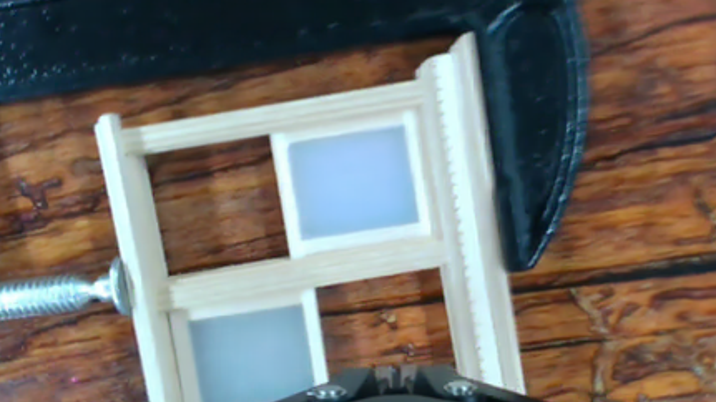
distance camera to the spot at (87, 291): 30.6 cm
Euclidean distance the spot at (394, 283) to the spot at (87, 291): 12.3 cm
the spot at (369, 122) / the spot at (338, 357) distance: 10.0 cm
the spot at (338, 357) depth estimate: 31.8 cm
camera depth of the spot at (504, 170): 28.2 cm
